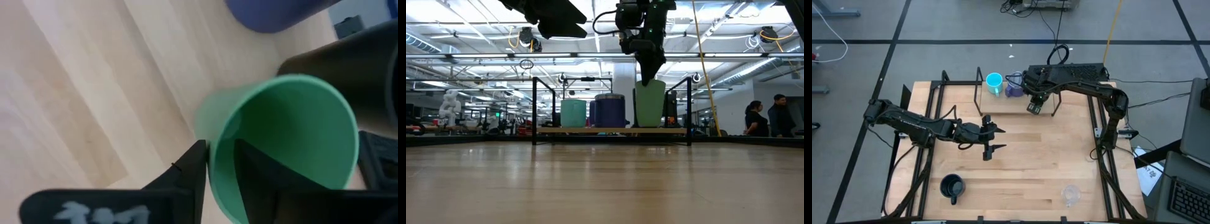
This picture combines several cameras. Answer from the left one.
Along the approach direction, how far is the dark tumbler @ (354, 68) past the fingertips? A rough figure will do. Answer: 1 inch
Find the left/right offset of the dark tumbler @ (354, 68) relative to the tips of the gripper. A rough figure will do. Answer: 3 inches right
